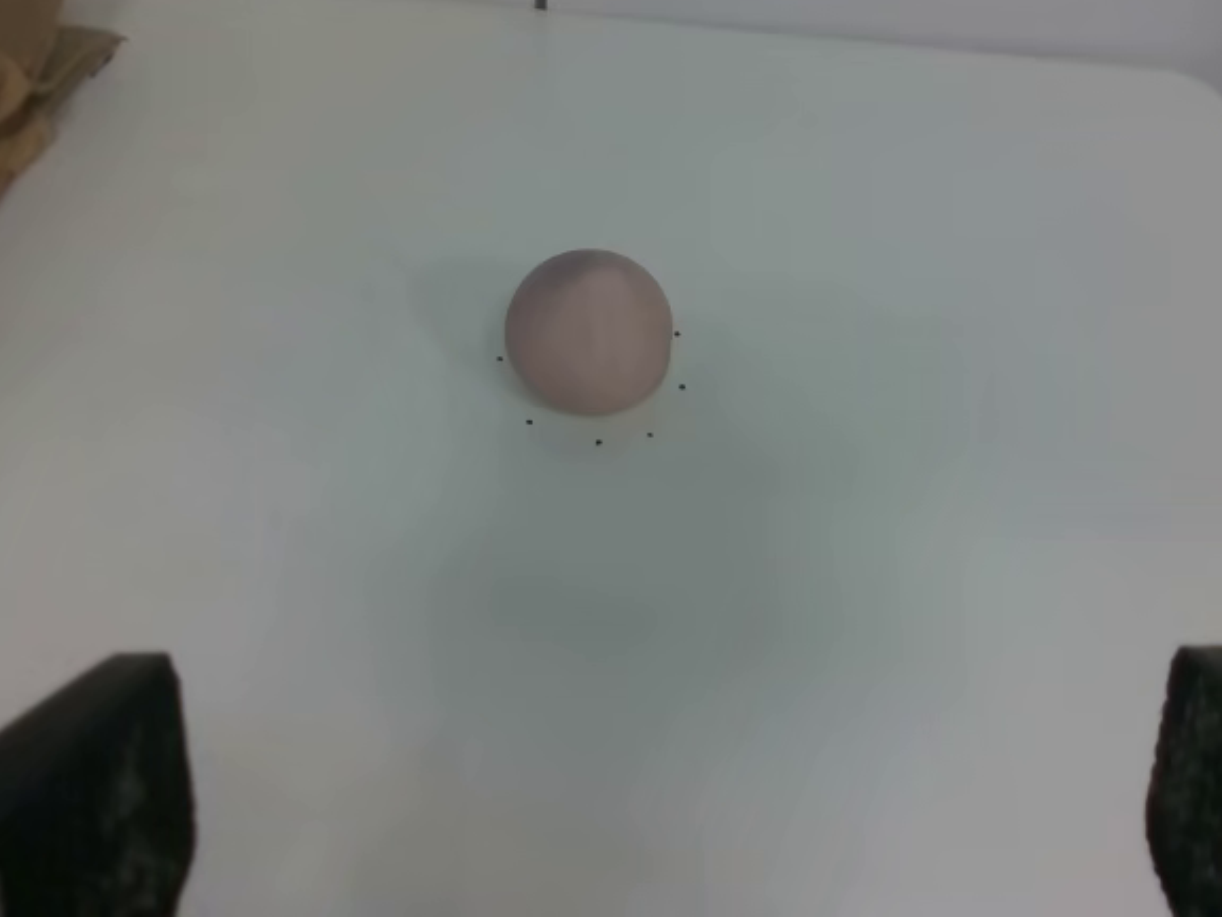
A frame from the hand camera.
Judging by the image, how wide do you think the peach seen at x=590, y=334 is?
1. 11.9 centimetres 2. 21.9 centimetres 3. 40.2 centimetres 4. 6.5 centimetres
4

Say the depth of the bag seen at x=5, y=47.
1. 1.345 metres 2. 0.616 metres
2

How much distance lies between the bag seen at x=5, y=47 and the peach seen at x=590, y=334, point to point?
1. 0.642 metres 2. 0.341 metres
2

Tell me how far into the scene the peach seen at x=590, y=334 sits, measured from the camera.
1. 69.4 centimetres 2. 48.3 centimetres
2

